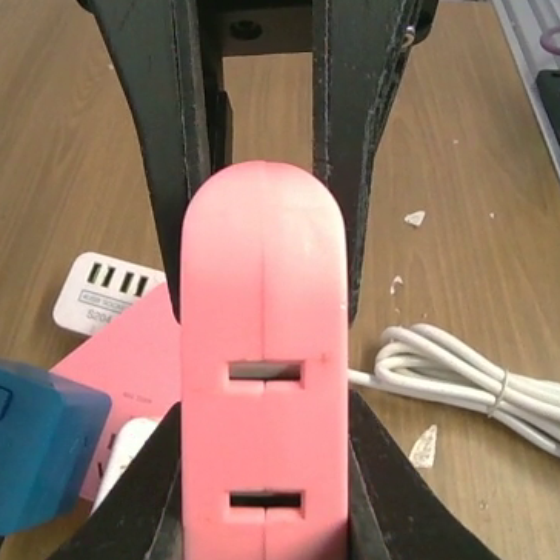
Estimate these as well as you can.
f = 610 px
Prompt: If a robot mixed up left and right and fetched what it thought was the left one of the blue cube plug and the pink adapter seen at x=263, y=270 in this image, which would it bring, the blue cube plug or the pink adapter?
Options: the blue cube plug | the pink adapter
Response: the pink adapter

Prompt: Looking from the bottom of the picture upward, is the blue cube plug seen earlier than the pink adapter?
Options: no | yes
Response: yes

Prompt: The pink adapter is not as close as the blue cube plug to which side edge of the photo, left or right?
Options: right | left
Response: left

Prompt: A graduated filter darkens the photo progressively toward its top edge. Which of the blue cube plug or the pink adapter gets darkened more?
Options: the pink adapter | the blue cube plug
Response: the pink adapter

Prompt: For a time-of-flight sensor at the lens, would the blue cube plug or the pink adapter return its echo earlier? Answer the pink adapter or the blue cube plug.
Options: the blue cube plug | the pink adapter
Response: the pink adapter

